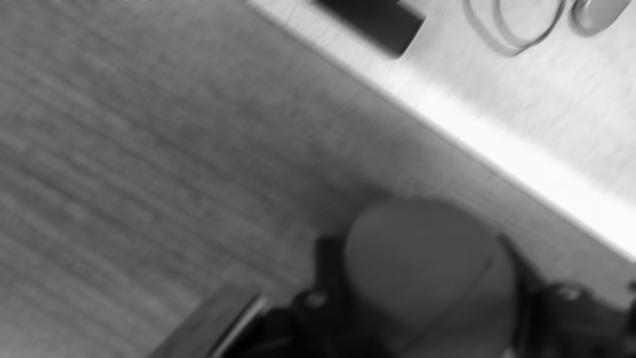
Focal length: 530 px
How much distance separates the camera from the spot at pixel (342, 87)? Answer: 0.162 m.
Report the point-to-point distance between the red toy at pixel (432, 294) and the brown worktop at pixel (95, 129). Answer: 0.109 m.
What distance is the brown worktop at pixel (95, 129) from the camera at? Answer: 0.161 m.
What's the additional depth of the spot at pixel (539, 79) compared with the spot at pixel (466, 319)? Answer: 0.751 m.
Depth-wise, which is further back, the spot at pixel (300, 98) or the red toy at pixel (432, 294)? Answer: The spot at pixel (300, 98).
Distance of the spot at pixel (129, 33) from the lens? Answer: 0.159 m.
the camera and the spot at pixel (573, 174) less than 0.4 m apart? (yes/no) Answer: No.
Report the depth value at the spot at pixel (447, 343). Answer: 0.124 m.
